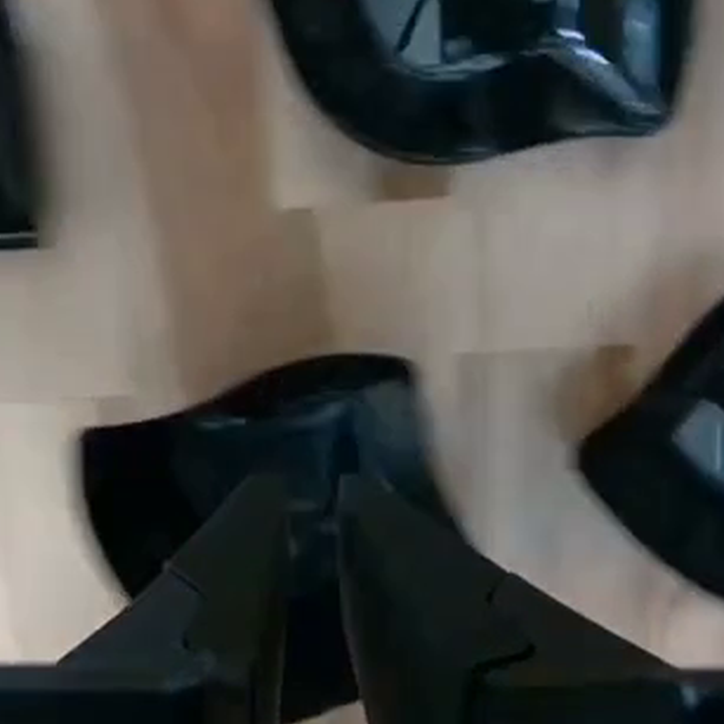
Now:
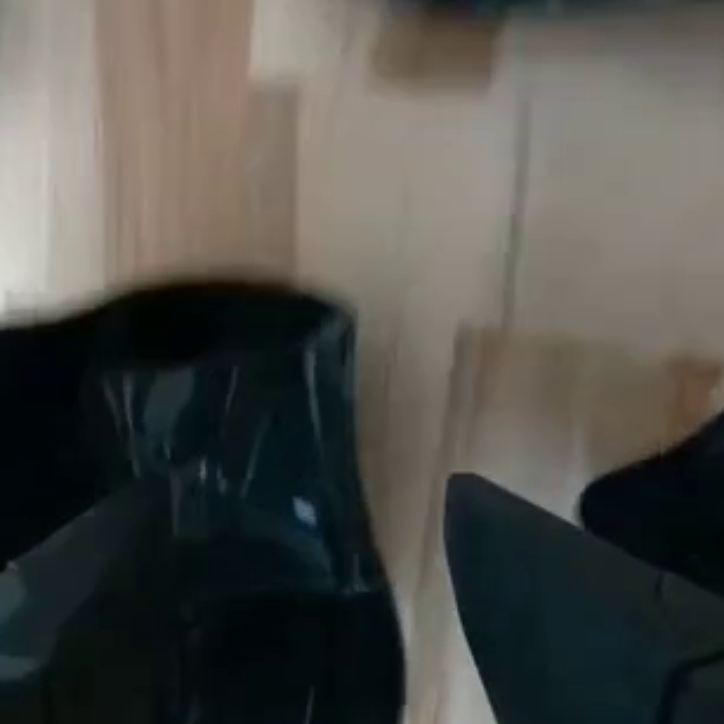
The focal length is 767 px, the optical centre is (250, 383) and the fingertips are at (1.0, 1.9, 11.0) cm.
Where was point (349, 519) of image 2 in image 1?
[431, 501]
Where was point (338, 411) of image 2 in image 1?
[412, 431]
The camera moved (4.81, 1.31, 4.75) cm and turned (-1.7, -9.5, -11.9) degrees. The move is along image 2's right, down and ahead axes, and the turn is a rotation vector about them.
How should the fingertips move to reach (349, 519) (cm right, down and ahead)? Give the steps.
Same point in image 1: (431, 501)
Lens distortion: small
Corrected for the turn = (431, 501) rotated by (1.7, 9.5, 11.9) degrees = (542, 533)
Parallax in x = 542 - 349 = 193 px
Pixels from centre = 542 - 250 = 292 px
Depth = (focal length * move right - pixels from centre * move ahead) / parallax = (767 * 4.81 - 292 * 4.75) / 193 = (3689.27 - 1387) / 193 = 2302.27 / 193 = 11.9 cm
Right of the camera = (x - centre x) * depth / focal length = (349 - 250) * 11.9 / 767 = 1.5 cm
Down from the camera = (y - centre y) * depth / focal length = (519 - 383) * 11.9 / 767 = 2.1 cm
Offset = (right, down, depth) - fingertips = (1.5, 2.1, 11.9) - (1.0, 1.9, 11.0) = (0.5, 0.2, 0.9) cm
If I closed now, would that point be between the fingertips? maybe
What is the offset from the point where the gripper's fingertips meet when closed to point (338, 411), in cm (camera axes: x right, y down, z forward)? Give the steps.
Same point in image 1: (412, 431)
Lens distortion: small
Corrected for the turn = (412, 431) rotated by (1.7, 9.5, 11.9) degrees = (538, 458)
Parallax in x = 538 - 338 = 200 px
Pixels from centre = 538 - 250 = 288 px
Depth = (focal length * move right - pixels from centre * move ahead) / parallax = (767 * 4.81 - 288 * 4.75) / 200 = (3689.27 - 1368) / 200 = 2321.27 / 200 = 11.6 cm
Right of the camera = (x - centre x) * depth / focal length = (338 - 250) * 11.6 / 767 = 1.3 cm
Down from the camera = (y - centre y) * depth / focal length = (411 - 383) * 11.6 / 767 = 0.4 cm
Offset = (right, down, depth) - fingertips = (1.3, 0.4, 11.6) - (1.0, 1.9, 11.0) = (0.3, -1.5, 0.6) cm
If I closed now, would that point be between the fingertips? maybe
